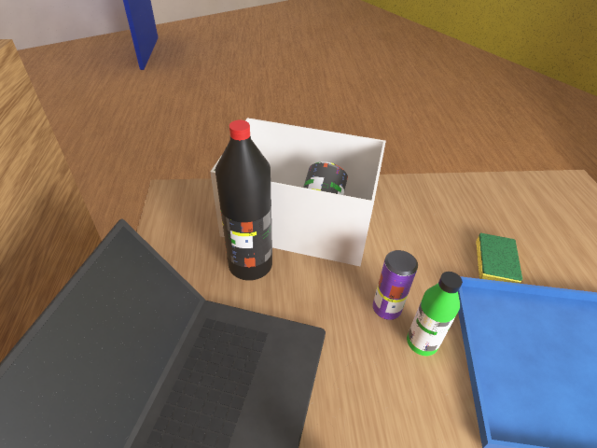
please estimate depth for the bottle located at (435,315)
60.8 cm
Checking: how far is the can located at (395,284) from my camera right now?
66.0 cm
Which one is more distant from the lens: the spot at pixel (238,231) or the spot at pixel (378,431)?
the spot at pixel (238,231)
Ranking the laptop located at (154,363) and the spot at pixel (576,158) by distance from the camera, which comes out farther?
the spot at pixel (576,158)
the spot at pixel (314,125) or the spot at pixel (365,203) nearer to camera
the spot at pixel (365,203)
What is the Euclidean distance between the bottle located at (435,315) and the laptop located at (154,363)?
42.9 cm
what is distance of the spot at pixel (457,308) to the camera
60.6 cm
